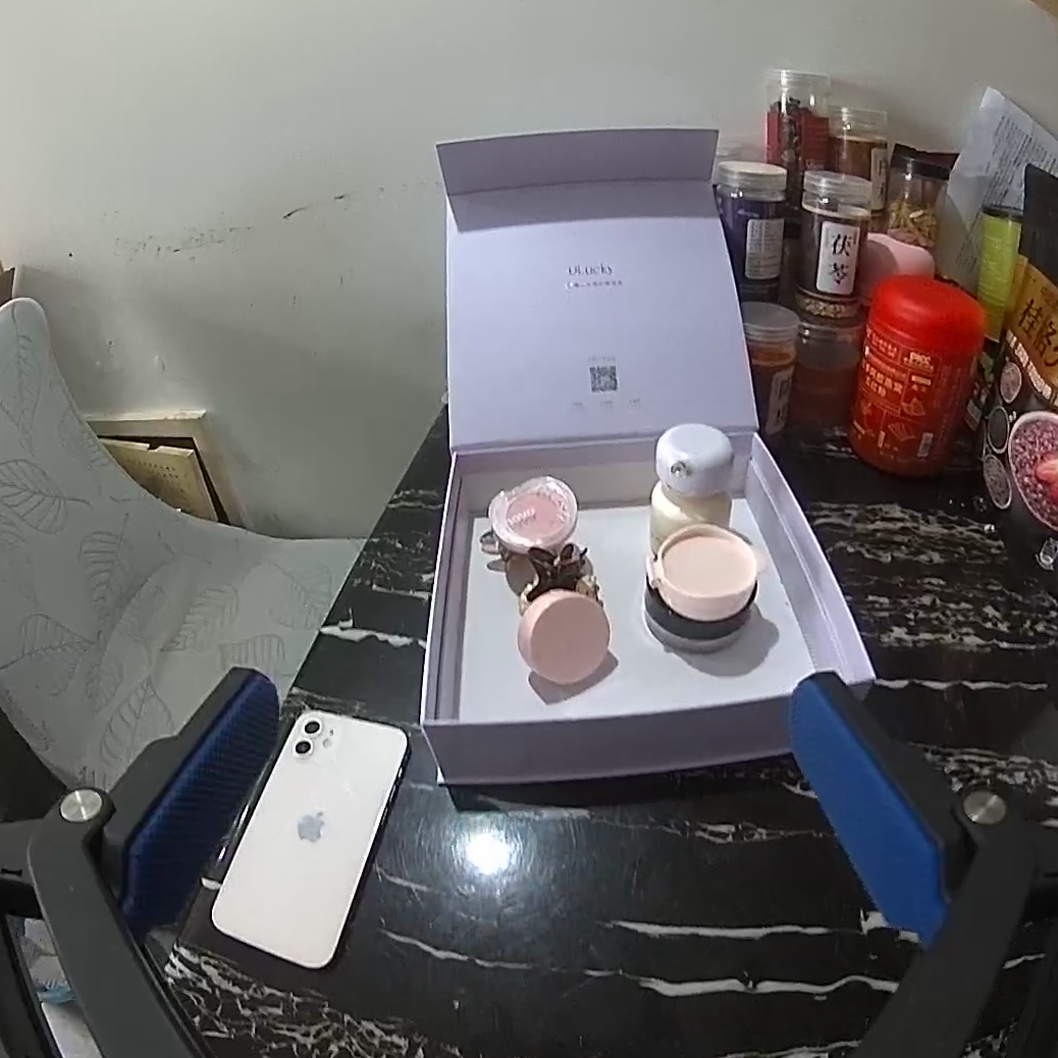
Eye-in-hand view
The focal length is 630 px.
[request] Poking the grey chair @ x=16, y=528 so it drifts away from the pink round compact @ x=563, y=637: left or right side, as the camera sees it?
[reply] right
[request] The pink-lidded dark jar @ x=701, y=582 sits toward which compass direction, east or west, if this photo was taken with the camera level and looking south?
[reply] west
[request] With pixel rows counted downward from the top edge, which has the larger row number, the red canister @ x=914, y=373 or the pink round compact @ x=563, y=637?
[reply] the pink round compact
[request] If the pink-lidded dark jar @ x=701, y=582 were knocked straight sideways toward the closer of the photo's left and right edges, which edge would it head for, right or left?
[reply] right
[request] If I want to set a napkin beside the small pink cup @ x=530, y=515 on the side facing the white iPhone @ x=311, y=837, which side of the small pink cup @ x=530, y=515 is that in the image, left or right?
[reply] left
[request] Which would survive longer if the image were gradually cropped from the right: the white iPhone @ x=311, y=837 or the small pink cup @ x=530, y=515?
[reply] the white iPhone
